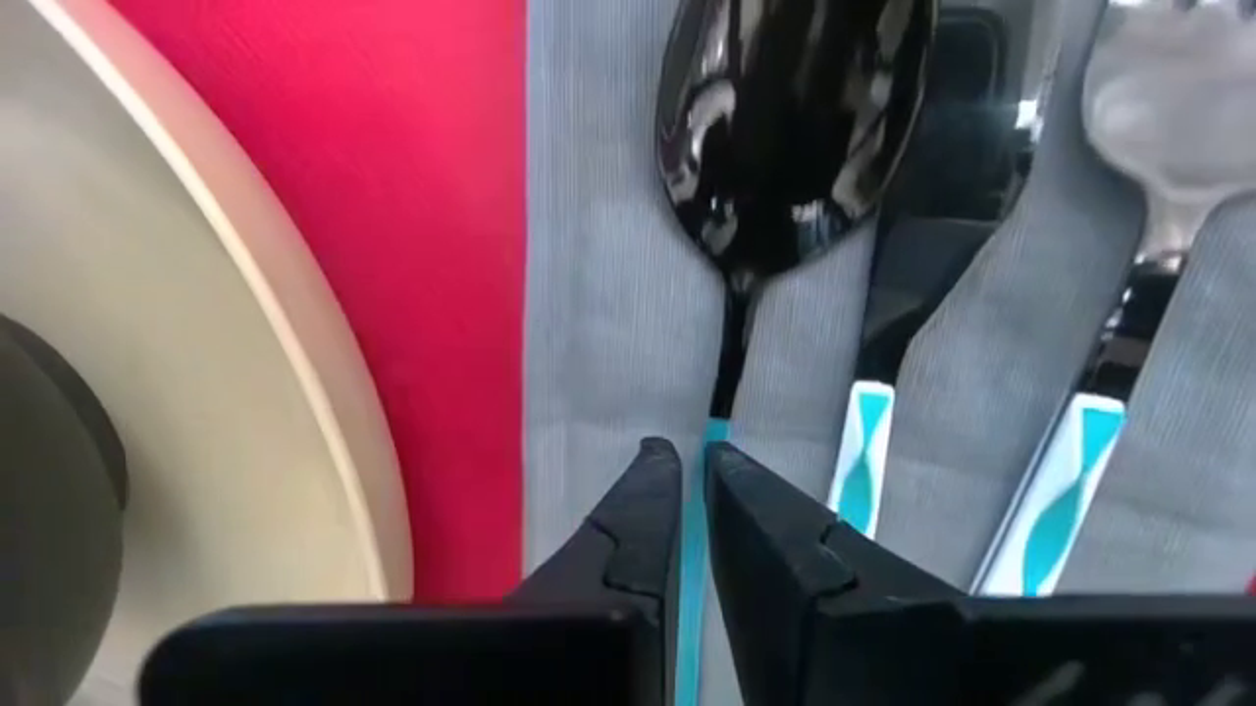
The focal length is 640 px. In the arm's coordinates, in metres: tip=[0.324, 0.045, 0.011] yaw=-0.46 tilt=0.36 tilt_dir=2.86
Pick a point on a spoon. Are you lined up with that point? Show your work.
Spoon: pixel (789, 118)
Going straight down, the gripper lands at: (713, 439)
Gap right in the image: about 0.008 m
Gap up in the image: about 0.055 m
Image right, in the arm's axes = (cos(yaw), sin(yaw)) = (cos(-0.46), sin(-0.46)) = (0.896, -0.444)
Image up, in the arm's axes = (-sin(yaw), cos(yaw)) = (0.444, 0.896)
Move = gap right * image right + gap up * image up = 0.008 * (0.896, -0.444) + 0.055 * (0.444, 0.896) = (0.032, 0.046) m
Target = tip + move = (0.324, 0.045) + (0.032, 0.046) = (0.356, 0.091) m
Distance to move = sqrt(0.032^2 + 0.046^2) = 0.056 m
Lined up (within 0.02 m)? 0.056 >= 0.02, so no
